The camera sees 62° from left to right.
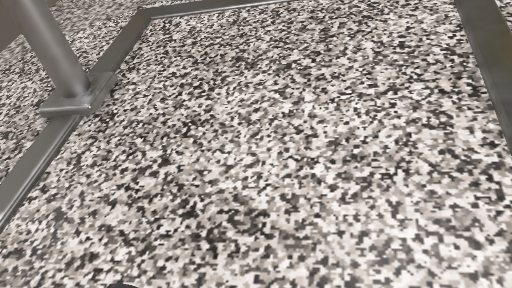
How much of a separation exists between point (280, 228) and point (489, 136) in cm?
17.4

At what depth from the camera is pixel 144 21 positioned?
0.618 meters

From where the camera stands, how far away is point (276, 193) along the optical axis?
0.326 metres

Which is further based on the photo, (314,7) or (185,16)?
(185,16)

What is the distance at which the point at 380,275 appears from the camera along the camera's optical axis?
0.852ft

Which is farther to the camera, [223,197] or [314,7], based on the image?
[314,7]

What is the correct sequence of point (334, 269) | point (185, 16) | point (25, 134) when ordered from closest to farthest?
1. point (334, 269)
2. point (25, 134)
3. point (185, 16)

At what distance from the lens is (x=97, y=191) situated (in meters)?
0.372

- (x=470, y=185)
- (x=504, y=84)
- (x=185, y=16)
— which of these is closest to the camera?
(x=470, y=185)

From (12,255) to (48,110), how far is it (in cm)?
18.6

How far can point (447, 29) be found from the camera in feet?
1.453

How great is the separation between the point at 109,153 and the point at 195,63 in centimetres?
15.7

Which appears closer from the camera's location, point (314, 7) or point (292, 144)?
point (292, 144)

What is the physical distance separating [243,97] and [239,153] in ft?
0.271

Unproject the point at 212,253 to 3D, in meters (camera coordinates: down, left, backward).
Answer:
(0.077, 0.030, -0.298)

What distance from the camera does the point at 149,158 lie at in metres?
0.391

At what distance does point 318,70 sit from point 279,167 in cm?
13.9

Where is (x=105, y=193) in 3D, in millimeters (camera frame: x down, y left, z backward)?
(43, 130, -368)

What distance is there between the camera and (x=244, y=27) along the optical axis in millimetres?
546

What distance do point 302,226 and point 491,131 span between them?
0.165m

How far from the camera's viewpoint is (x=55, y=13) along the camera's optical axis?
742 millimetres

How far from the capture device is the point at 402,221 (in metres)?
0.284

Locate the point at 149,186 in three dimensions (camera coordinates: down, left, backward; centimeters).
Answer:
(3.6, 9.1, -36.3)
